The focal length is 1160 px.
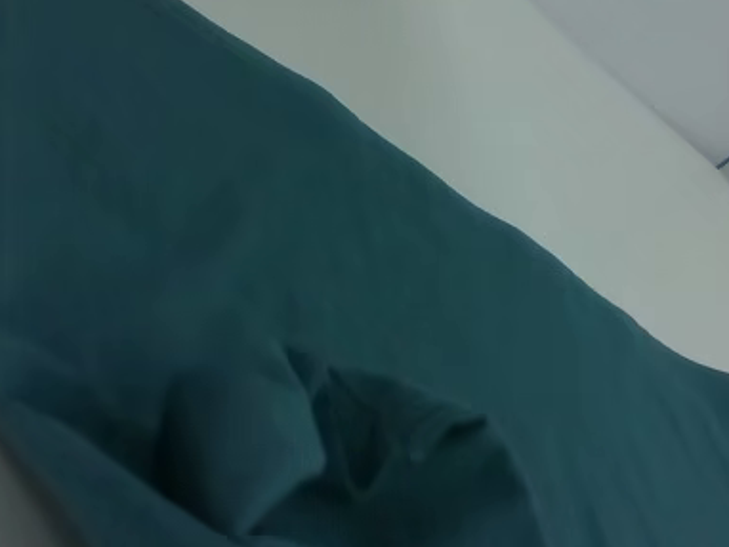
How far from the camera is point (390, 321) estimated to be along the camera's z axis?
45.0 cm

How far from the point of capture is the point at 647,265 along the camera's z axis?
30.57 inches

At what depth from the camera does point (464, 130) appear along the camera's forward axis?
665 mm

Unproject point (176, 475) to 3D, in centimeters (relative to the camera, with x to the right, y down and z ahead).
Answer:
(-4.9, 5.3, 30.3)

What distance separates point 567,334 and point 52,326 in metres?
0.338

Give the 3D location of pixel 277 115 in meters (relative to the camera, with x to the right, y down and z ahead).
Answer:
(-0.036, -0.067, 0.485)

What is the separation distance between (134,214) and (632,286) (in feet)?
1.406

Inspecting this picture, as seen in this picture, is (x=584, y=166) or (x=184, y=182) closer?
(x=184, y=182)

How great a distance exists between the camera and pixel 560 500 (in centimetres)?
46.8

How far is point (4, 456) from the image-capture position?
0.867 feet

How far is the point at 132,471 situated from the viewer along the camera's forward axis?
28.9 centimetres

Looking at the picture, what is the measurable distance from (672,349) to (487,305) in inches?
8.49

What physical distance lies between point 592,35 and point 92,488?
2.750ft

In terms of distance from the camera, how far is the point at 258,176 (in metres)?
0.440

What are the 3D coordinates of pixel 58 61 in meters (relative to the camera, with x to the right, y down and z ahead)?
(-0.102, -0.071, 0.380)

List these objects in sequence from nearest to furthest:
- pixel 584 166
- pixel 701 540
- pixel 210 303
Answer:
pixel 210 303
pixel 701 540
pixel 584 166

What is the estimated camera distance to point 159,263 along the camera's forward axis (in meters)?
0.355

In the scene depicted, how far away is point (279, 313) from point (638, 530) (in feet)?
0.686

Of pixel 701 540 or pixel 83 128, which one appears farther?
pixel 701 540

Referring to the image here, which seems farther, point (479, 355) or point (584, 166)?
point (584, 166)

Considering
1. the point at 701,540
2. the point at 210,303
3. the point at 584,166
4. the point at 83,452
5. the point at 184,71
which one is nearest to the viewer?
the point at 83,452

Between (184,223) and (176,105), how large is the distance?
6.5 centimetres

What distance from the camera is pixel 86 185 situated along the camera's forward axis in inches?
13.82
